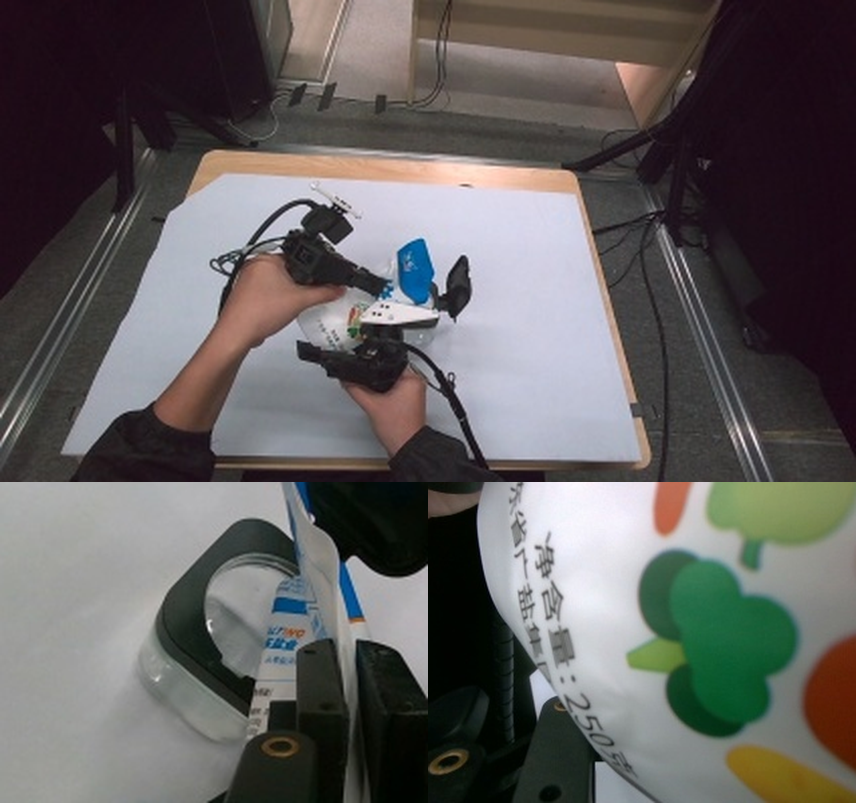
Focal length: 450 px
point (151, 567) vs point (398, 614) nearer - Point (151, 567).
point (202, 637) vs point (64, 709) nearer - Point (202, 637).
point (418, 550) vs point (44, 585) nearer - Point (418, 550).
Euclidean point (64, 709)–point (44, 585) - 6.4 centimeters.
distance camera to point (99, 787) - 22.2 centimeters.
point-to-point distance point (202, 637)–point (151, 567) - 10.6 centimeters.
